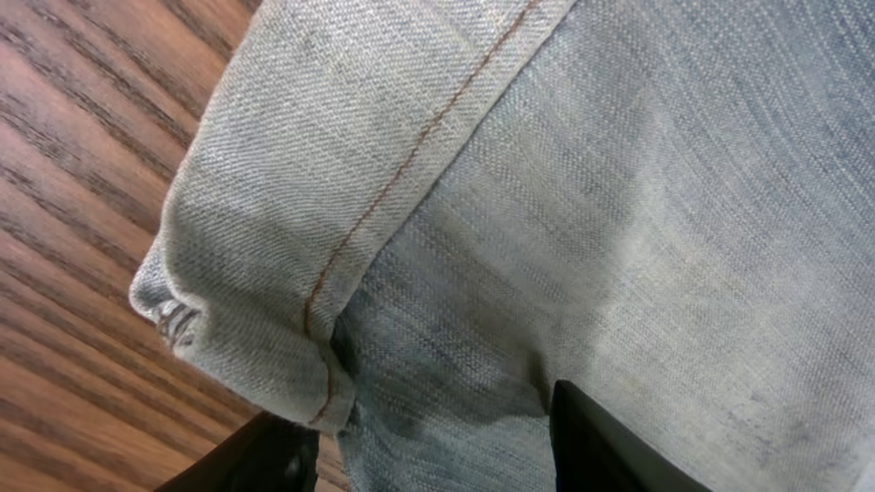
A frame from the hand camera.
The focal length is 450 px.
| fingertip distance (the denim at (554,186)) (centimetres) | 5.2 |
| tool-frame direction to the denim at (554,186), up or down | up |
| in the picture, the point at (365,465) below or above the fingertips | below |
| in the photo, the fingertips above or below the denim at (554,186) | below |
